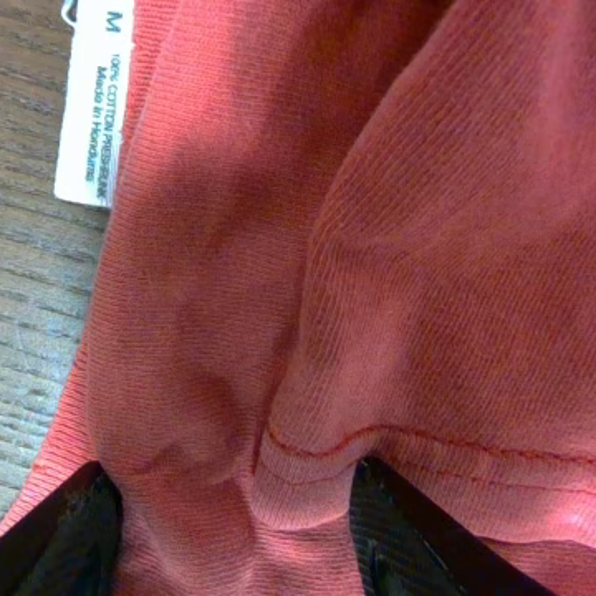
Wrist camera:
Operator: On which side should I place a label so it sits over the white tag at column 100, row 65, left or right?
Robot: left
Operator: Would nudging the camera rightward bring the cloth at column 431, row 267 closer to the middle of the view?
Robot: yes
